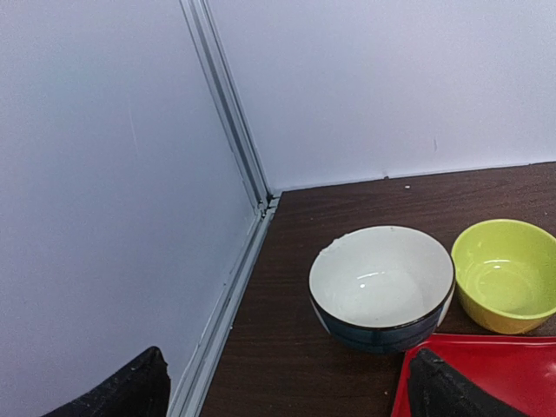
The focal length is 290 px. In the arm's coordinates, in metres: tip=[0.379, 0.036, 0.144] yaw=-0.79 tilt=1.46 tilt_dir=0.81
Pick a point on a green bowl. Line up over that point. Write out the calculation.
Green bowl: pixel (505, 258)
Spot straight below the gripper: below the picture
Error right in the picture ≈ 0.194 m
Error up in the picture ≈ 0.129 m
Picture right, in the arm's axes = (cos(yaw), sin(yaw)) = (cos(-0.79), sin(-0.79)) = (0.704, -0.710)
Picture up, in the arm's axes = (-sin(yaw), cos(yaw)) = (0.710, 0.704)
Move = error right × picture right + error up × picture up = 0.194 × (0.704, -0.710) + 0.129 × (0.710, 0.704) = (0.228, -0.047) m
Target = tip + move = (0.379, 0.036) + (0.228, -0.047) = (0.607, -0.011) m
Length of the move = √(0.228² + (-0.047)²) = 0.233 m
Lined up to begin with (within 0.02 m)? 0.233 ≥ 0.02, so no
